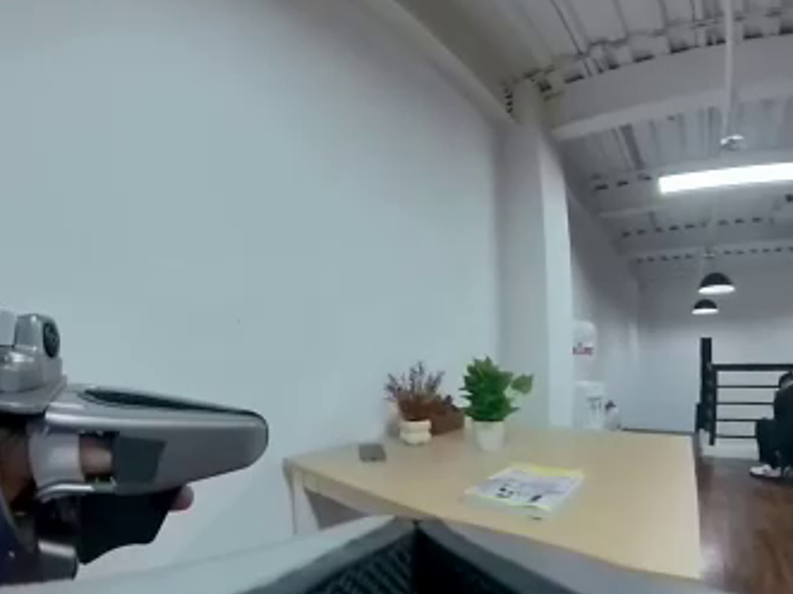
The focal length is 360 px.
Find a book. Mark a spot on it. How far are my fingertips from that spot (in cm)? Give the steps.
Where the fingertips would meet: pixel (404, 509), depth ≈ 10.7 cm
Book: pixel (525, 494), depth ≈ 69.7 cm
Forward = object depth − fingertip depth = 69.7 − 10.7 = 59.0 cm
Right of the fingertips ≈ 21.3 cm
Down from the fingertips ≈ 26.7 cm
Total distance = √(forward² + right² + down²) = √(59.0² + 21.3² + 26.7²) = 68.2 cm
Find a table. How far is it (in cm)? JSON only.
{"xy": [633, 516], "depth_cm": 57.1}
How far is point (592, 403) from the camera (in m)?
2.67
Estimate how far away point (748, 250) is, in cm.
421.0
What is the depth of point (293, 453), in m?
1.03
